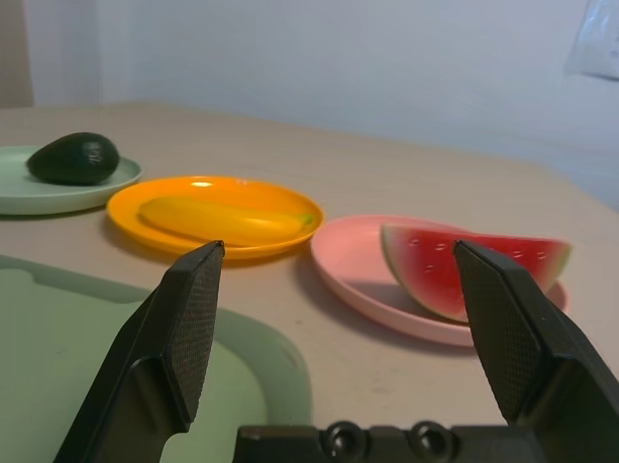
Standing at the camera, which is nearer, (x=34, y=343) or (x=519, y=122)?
(x=34, y=343)

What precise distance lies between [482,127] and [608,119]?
24.9 cm

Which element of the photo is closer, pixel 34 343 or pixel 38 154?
pixel 34 343

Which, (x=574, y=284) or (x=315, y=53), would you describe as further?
(x=315, y=53)

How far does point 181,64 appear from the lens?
0.962m

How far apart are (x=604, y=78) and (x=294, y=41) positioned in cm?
65.9

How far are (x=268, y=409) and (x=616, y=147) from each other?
3.200 feet

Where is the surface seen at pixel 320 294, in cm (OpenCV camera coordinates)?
(0.8, 4.5, 28.9)

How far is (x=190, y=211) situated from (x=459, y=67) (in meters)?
0.764

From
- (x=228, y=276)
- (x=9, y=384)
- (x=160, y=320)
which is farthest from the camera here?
(x=228, y=276)

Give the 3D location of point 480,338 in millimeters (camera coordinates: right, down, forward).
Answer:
(46, 29, 107)

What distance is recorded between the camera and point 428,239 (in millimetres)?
233

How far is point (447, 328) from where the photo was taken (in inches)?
8.87

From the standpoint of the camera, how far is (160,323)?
85 millimetres

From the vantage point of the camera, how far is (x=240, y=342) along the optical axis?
227 mm

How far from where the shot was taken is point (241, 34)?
91.6cm

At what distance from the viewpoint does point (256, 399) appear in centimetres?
19.1

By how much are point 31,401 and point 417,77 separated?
0.893 meters

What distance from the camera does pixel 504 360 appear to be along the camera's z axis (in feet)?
0.305

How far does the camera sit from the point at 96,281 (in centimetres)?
26.0

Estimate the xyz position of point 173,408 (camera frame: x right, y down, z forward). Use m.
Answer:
(-0.029, 0.038, 0.085)

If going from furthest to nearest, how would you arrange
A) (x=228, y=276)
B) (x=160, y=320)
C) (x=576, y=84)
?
(x=576, y=84)
(x=228, y=276)
(x=160, y=320)
